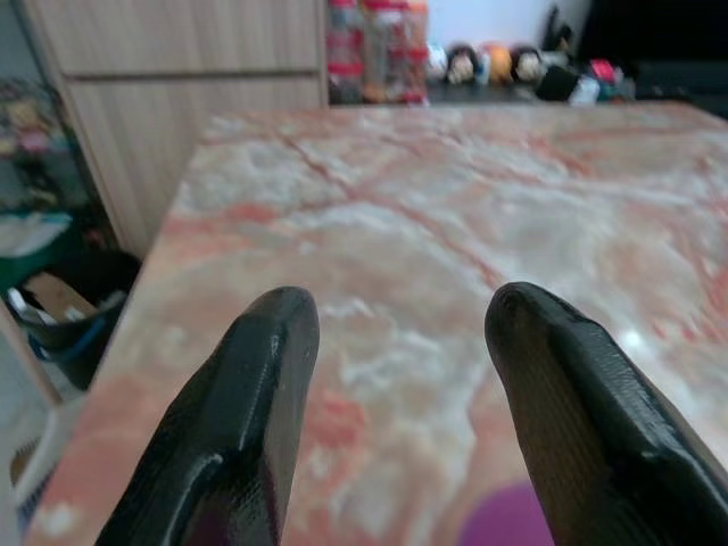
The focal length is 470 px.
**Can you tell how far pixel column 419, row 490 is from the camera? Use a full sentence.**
The depth of pixel column 419, row 490 is 260 millimetres.

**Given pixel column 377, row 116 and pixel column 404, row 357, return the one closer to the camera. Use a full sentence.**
Checking pixel column 377, row 116 against pixel column 404, row 357, the one with less depth is pixel column 404, row 357.

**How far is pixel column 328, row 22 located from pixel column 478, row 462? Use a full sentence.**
Pixel column 328, row 22 and pixel column 478, row 462 are 1244 millimetres apart.

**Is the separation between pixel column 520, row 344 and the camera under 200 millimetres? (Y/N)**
Y

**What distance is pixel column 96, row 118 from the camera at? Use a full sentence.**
Pixel column 96, row 118 has a depth from the camera of 1033 millimetres.

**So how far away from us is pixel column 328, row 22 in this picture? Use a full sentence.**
Seen from the camera, pixel column 328, row 22 lies at a depth of 1225 millimetres.

